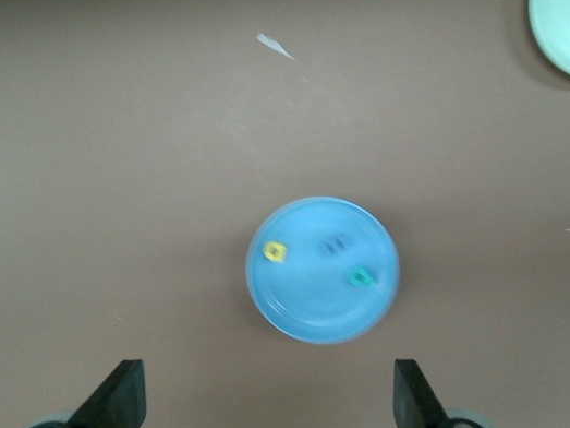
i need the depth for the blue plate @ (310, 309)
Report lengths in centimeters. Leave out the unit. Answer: 58.3
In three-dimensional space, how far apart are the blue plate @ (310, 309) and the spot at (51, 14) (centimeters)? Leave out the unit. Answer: 51.3
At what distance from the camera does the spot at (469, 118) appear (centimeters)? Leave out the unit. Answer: 55.5
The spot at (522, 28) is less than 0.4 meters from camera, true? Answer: no
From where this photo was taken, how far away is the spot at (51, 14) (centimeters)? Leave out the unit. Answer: 54.5
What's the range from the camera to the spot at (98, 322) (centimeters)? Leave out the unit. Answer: 59.7
